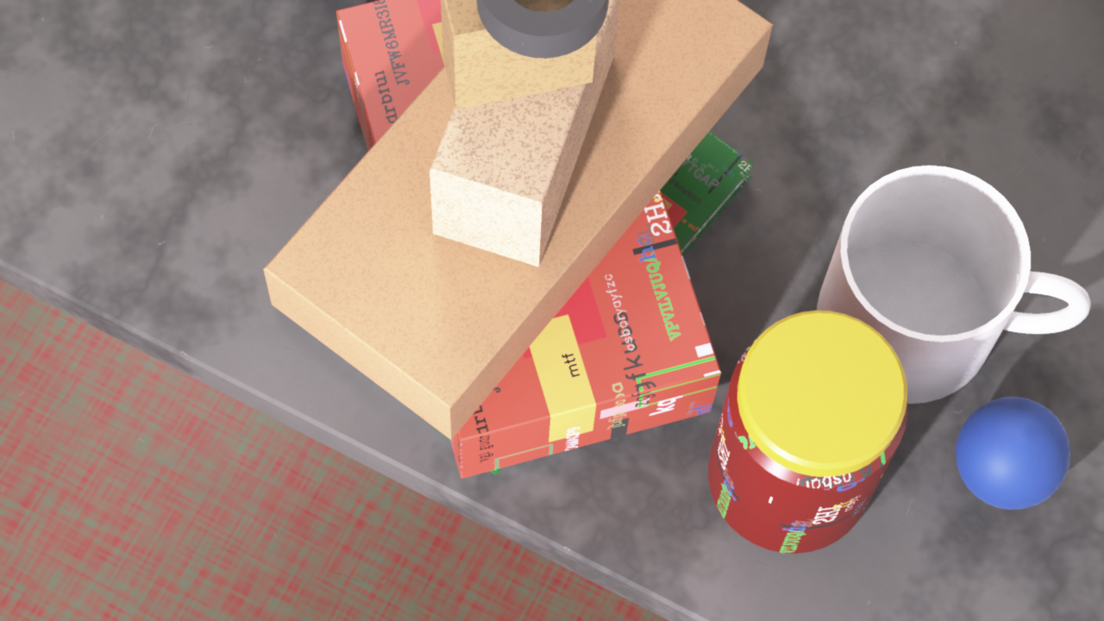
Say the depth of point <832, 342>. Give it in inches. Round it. 41 in.
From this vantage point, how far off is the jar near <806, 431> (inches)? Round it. 41 in.
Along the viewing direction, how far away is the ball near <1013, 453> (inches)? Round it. 44 in.
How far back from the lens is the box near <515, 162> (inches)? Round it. 40 in.
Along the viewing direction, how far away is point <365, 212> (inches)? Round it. 43 in.
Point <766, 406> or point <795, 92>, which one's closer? Point <766, 406>.
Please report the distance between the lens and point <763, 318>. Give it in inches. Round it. 47 in.
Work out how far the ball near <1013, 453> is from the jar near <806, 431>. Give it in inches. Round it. 5 in.
